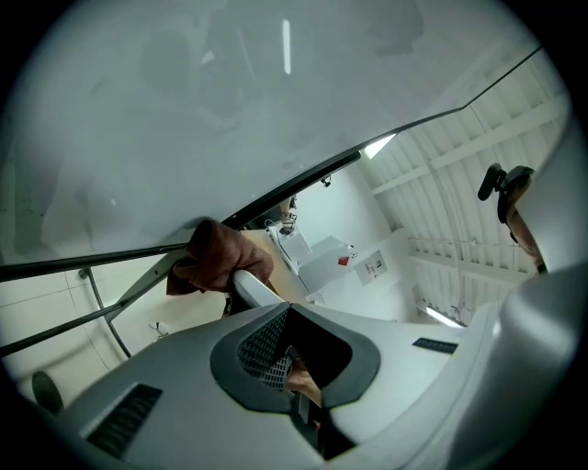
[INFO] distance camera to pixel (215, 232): 14.1 centimeters.
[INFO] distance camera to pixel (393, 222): 248.4 centimeters.
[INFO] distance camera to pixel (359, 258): 235.0 centimeters.
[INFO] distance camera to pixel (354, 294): 236.9 centimeters.
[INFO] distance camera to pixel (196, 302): 92.9 centimeters.
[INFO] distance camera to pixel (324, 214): 254.2 centimeters.
